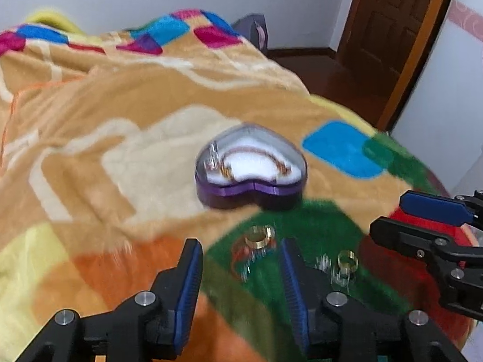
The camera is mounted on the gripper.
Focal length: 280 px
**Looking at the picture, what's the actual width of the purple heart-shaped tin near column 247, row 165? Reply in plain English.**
The true width of the purple heart-shaped tin near column 247, row 165 is 0.100 meters.

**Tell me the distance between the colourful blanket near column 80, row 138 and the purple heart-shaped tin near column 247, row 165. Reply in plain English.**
Between the colourful blanket near column 80, row 138 and the purple heart-shaped tin near column 247, row 165, the distance is 0.196 meters.

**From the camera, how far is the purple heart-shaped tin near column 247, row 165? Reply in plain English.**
Looking through the camera, the purple heart-shaped tin near column 247, row 165 is about 0.266 meters away.

